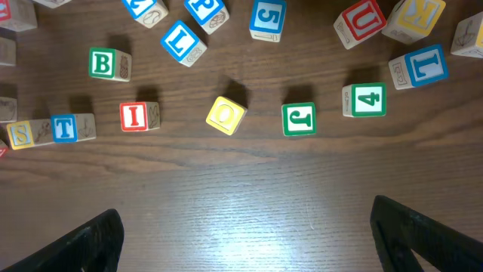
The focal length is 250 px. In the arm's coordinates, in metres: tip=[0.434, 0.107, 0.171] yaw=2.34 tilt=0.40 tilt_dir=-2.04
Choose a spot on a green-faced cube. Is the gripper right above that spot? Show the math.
Green-faced cube: at (363, 95)
Going straight down, the gripper lands at: (262, 158)
Gap right in the picture ≈ 0.093 m
Gap up in the picture ≈ 0.064 m
Picture right, in the arm's axes = (cos(yaw), sin(yaw)) = (cos(2.34), sin(2.34)) = (-0.696, 0.718)
Picture up, in the arm's axes = (-sin(yaw), cos(yaw)) = (-0.718, -0.696)
Move = gap right * picture right + gap up * picture up = 0.093 * (-0.696, 0.718) + 0.064 * (-0.718, -0.696) = (-0.111, 0.022) m
New position = tip + move = (0.434, 0.107) + (-0.111, 0.022) = (0.323, 0.129) m
Distance to move = sqrt((-0.111)^2 + 0.022^2) = 0.113 m
Lined up (within 0.02 m)? 0.113 >= 0.02, so no
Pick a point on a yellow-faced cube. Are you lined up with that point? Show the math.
Yellow-faced cube: at (227, 112)
Going straight down, the gripper lands at: (262, 158)
Gap right in the picture ≈ -0.032 m
Gap up in the picture ≈ 0.049 m
Picture right, in the arm's axes = (cos(yaw), sin(yaw)) = (cos(2.34), sin(2.34)) = (-0.696, 0.718)
Picture up, in the arm's axes = (-sin(yaw), cos(yaw)) = (-0.718, -0.696)
Move = gap right * picture right + gap up * picture up = -0.032 * (-0.696, 0.718) + 0.049 * (-0.718, -0.696) = (-0.013, -0.057) m
New position = tip + move = (0.434, 0.107) + (-0.013, -0.057) = (0.421, 0.050) m
Distance to move = sqrt((-0.013)^2 + (-0.057)^2) = 0.058 m
Lined up (within 0.02 m)? 0.058 >= 0.02, so no
